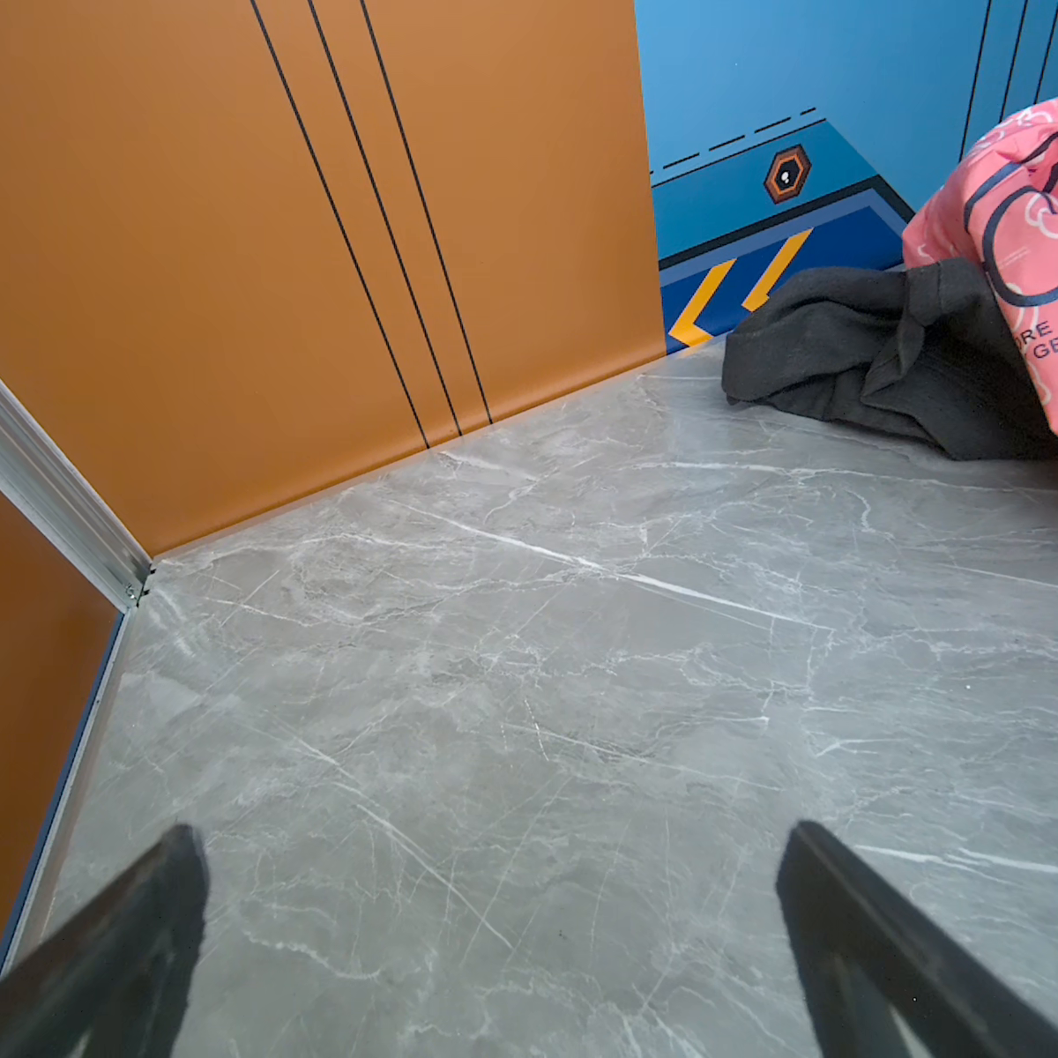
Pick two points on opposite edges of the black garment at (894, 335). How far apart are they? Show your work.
Actual size ≈ 12.2 cm
Edges: (893, 273), (896, 434)
Apparent size = √((896 − 893)² + (434 − 273)²) = 161 px
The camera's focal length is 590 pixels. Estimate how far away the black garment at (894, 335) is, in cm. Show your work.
Depth = focal length × actual size / apparent size = 590 × 12.2 / 161 = 44.7 cm
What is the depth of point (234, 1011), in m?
0.292
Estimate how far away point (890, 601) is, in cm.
34.9
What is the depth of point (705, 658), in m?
0.355
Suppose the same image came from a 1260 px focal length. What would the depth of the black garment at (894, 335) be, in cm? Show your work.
Depth = focal length × actual size / apparent size = 1260 × 12.2 / 161 = 95.5 cm
